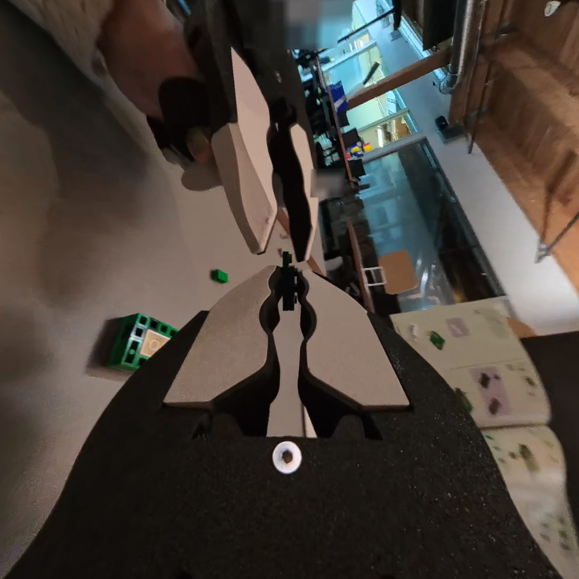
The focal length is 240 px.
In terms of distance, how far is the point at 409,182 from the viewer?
191.27 inches

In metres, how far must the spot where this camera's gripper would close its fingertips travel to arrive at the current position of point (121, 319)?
0.113

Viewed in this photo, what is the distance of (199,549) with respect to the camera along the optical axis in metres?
0.038

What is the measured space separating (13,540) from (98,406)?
5.2cm

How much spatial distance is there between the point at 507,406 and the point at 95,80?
1.899ft

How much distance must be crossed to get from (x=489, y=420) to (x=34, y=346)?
49.5 cm

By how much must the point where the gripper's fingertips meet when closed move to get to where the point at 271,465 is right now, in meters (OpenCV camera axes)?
(-0.004, 0.045, -0.095)

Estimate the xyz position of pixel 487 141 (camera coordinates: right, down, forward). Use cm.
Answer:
(350.4, -260.9, 429.3)

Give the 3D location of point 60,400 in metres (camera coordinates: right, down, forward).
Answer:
(-0.113, 0.055, 0.120)

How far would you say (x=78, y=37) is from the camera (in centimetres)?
14.3

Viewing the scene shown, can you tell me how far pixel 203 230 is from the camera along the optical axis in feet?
0.841

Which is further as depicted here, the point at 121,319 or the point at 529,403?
the point at 529,403

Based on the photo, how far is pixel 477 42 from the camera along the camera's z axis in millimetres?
3490

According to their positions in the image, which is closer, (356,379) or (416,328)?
(356,379)

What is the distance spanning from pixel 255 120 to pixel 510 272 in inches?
178.77

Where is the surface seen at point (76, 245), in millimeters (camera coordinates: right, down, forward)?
(-124, -26, 142)

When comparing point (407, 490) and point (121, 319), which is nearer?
point (407, 490)

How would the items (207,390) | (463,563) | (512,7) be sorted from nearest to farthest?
1. (463,563)
2. (207,390)
3. (512,7)

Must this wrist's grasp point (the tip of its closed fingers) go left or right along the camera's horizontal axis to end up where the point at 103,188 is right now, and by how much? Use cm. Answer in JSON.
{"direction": "left", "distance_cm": 12.7}

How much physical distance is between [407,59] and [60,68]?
694.8 centimetres

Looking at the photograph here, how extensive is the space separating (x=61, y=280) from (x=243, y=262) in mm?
202

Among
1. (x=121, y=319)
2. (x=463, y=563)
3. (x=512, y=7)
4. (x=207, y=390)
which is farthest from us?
(x=512, y=7)

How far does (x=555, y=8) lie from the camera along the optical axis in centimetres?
263.1

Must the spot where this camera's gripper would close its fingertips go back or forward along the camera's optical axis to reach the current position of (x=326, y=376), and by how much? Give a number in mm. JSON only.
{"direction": "back", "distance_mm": 73}

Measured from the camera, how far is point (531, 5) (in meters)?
3.100

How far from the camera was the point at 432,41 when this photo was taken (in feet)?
12.908

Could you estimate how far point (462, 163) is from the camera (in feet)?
14.445
